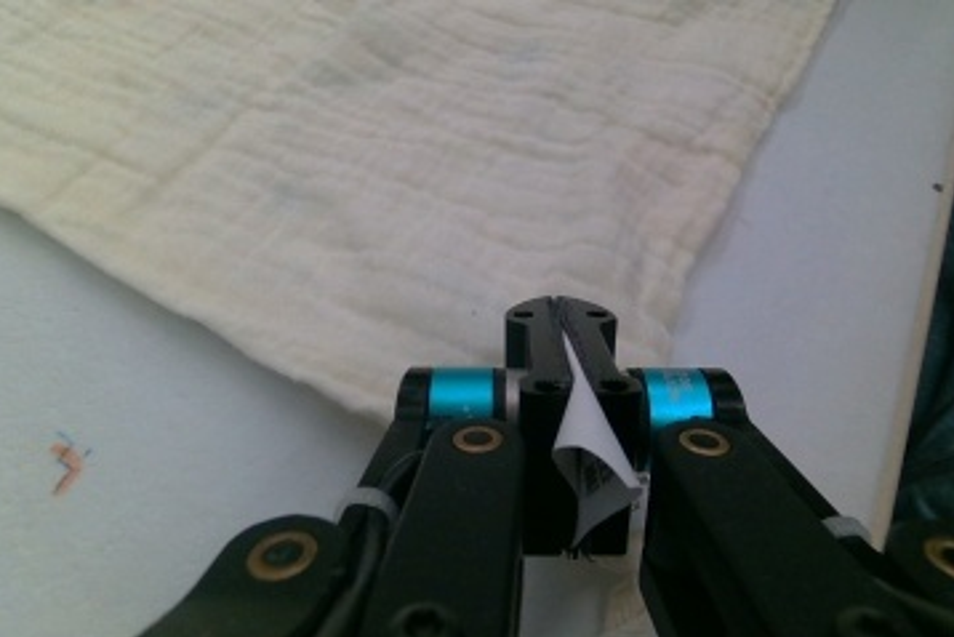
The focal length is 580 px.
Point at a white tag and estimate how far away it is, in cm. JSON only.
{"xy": [590, 459], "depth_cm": 7.8}
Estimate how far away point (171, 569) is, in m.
0.11
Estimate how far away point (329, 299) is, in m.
0.14
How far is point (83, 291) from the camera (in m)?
0.14
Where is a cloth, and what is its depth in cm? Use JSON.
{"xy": [347, 171], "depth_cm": 15.9}
